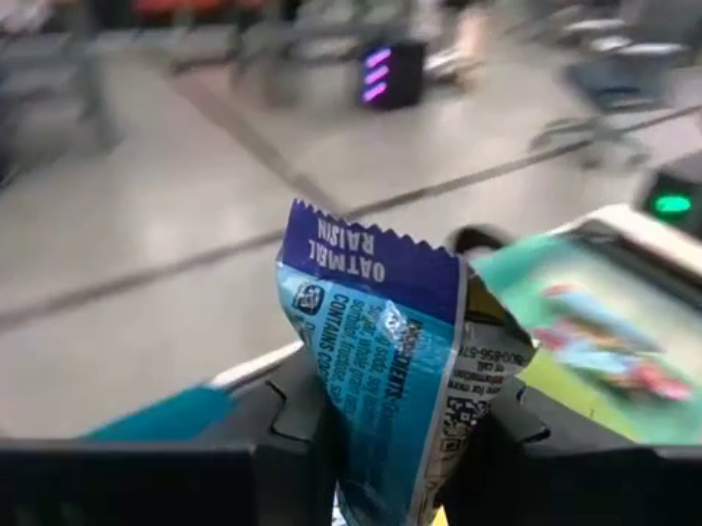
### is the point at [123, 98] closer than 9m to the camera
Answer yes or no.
Yes.

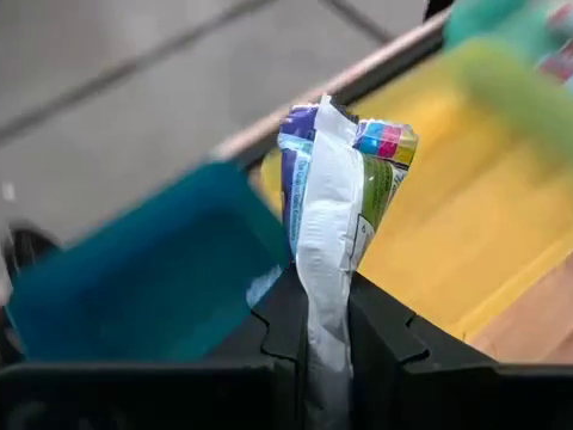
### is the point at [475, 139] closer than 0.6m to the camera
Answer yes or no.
Yes.

